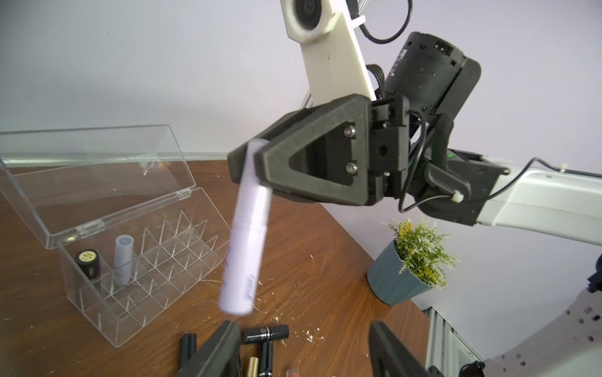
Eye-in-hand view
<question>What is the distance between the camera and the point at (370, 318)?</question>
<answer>Estimated at 48.1 cm.</answer>
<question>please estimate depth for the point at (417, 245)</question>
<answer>The point at (417, 245) sits about 46.4 cm away.</answer>
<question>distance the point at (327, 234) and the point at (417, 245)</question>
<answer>23.5 cm or so.</answer>
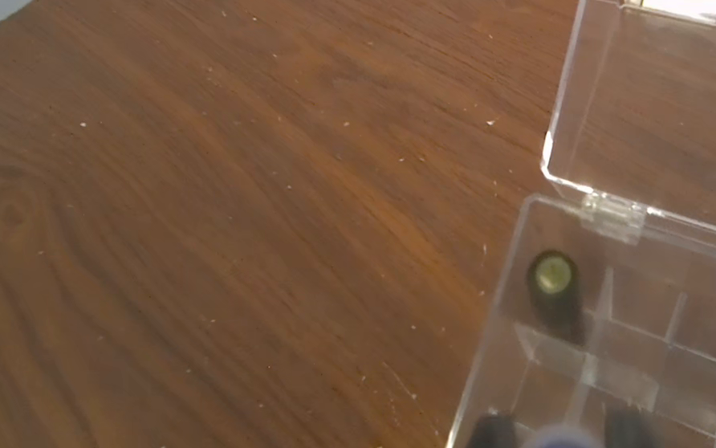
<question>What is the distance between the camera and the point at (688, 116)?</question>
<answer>Estimated at 28.3 cm.</answer>
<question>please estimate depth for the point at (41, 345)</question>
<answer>The point at (41, 345) sits about 37.1 cm away.</answer>
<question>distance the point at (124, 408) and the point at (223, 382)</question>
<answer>4.9 cm or so.</answer>
